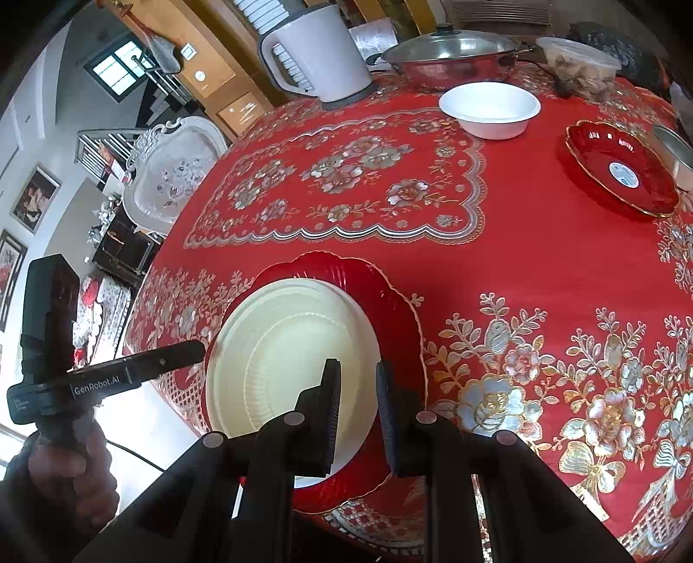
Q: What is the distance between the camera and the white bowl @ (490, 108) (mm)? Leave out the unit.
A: 268
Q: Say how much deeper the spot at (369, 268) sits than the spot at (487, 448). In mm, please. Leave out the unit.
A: 125
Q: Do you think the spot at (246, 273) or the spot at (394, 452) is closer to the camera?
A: spot at (394, 452)
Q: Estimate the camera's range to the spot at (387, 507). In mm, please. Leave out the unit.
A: 153
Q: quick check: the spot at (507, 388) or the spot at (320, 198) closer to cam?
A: spot at (507, 388)
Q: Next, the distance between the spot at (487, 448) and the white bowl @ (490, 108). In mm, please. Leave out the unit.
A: 401
